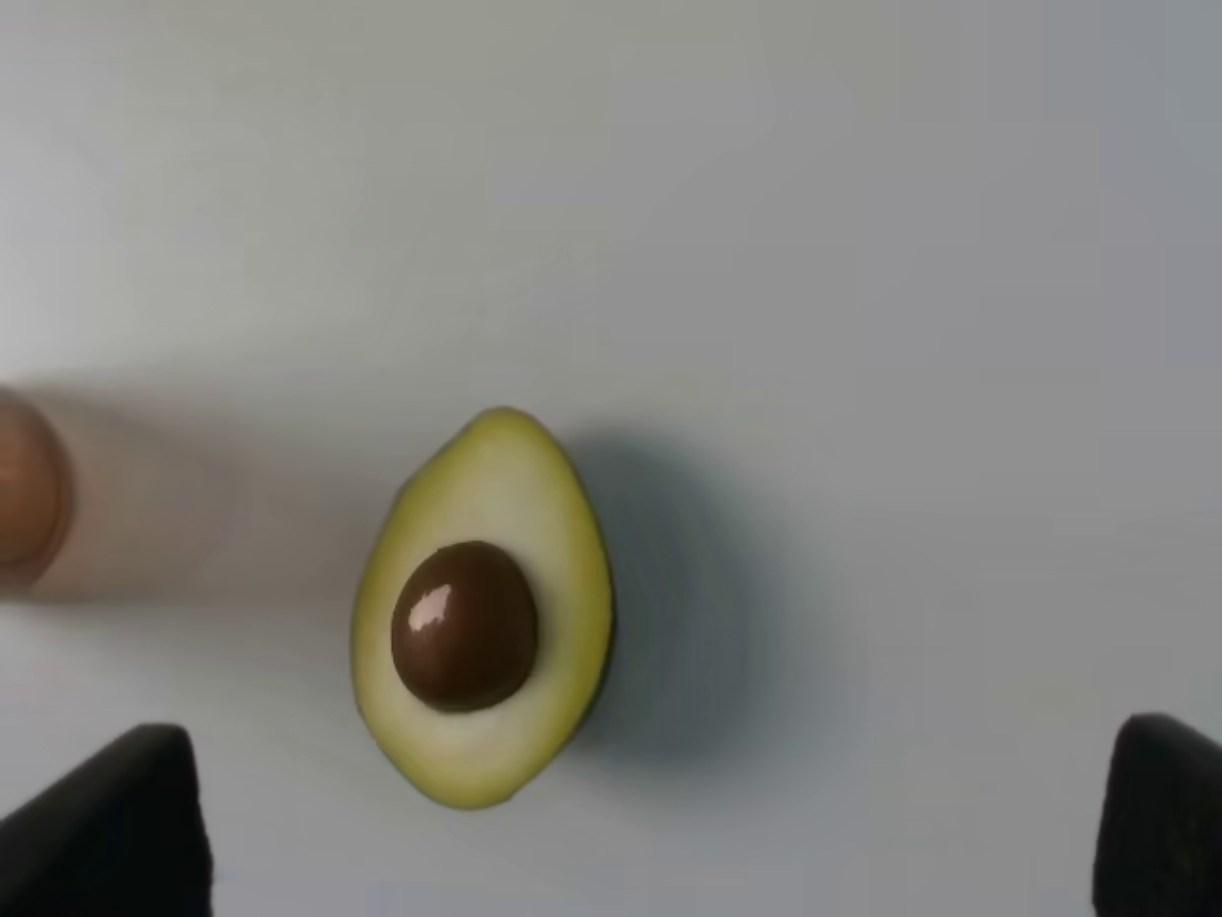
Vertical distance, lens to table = 303mm.
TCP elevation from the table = 185mm.
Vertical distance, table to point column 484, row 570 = 41mm.
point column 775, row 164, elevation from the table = 0mm.
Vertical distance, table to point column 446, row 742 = 40mm.
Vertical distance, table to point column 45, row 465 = 23mm.
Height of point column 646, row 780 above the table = 0mm.
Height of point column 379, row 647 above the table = 35mm.
